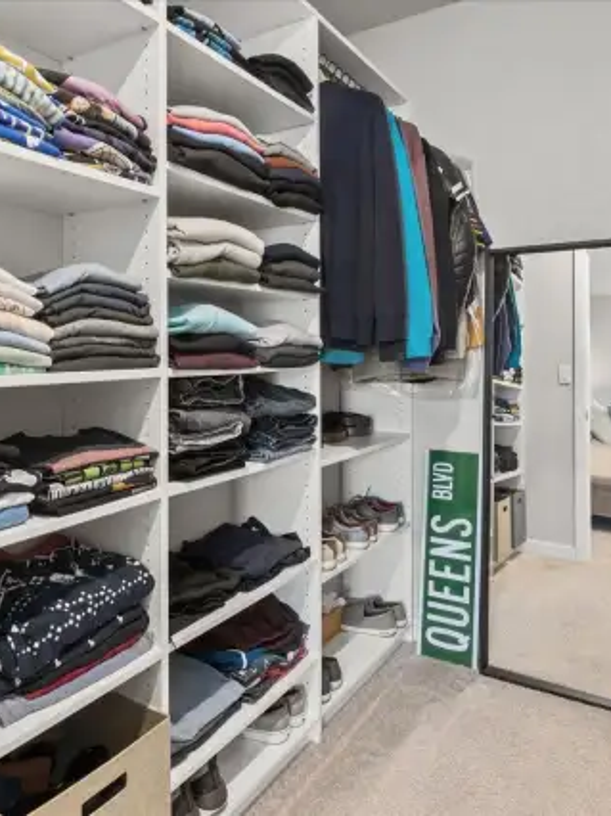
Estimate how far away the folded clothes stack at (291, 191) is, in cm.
173.8
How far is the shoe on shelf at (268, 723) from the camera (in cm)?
184.3
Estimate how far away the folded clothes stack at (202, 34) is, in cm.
151.4
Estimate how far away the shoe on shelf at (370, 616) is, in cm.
254.1
